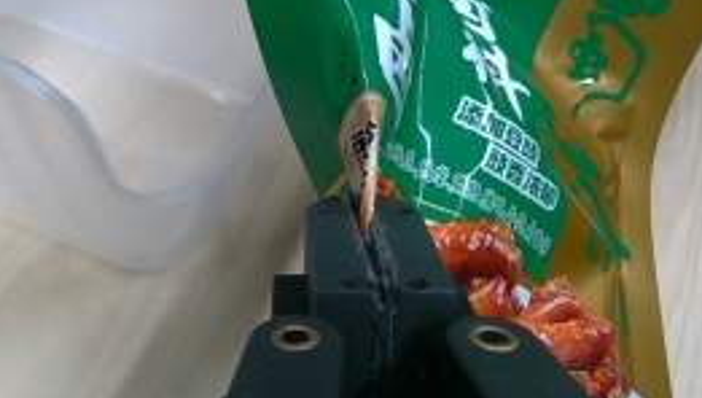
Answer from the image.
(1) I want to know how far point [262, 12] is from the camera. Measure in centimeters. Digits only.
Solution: 11.7
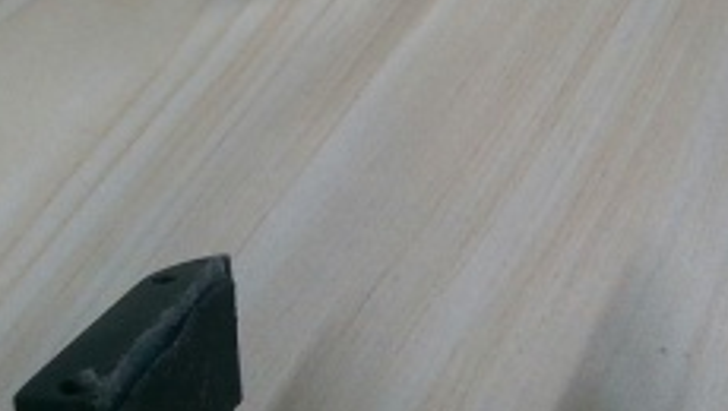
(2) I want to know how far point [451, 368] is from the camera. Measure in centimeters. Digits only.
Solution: 12.1
